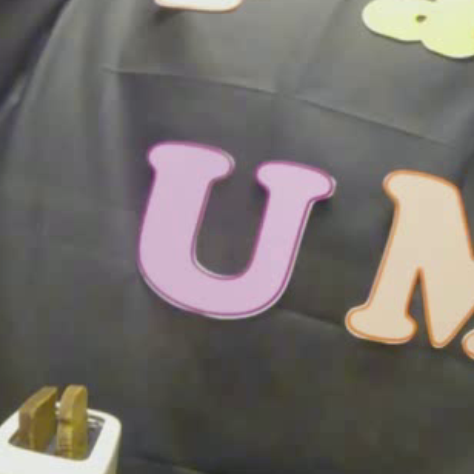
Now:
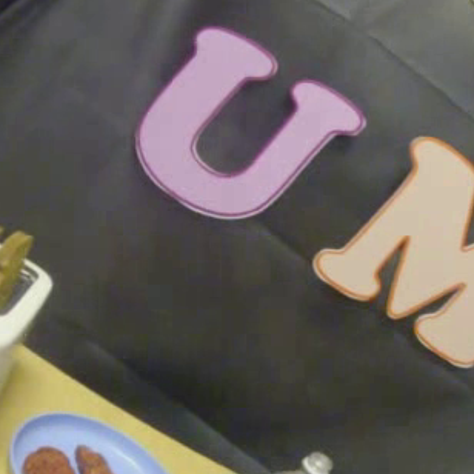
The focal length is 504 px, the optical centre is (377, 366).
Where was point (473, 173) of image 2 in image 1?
[450, 187]
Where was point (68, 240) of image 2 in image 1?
[119, 382]
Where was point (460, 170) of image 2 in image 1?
[438, 189]
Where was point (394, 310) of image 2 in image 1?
[437, 339]
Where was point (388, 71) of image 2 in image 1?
[331, 125]
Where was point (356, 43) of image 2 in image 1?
[290, 111]
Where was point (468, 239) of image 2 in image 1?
out of view
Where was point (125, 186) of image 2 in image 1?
[149, 317]
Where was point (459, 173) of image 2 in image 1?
[438, 192]
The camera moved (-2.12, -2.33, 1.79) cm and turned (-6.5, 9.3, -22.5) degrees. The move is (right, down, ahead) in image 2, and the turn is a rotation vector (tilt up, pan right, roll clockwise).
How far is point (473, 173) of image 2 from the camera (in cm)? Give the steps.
Same point in image 1: (450, 187)
Lens distortion: too large to triangulate
Depth ≈ 76.0 cm
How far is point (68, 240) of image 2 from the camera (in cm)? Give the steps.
Same point in image 1: (119, 382)
Lens distortion: too large to triangulate
Depth ≈ 67.2 cm
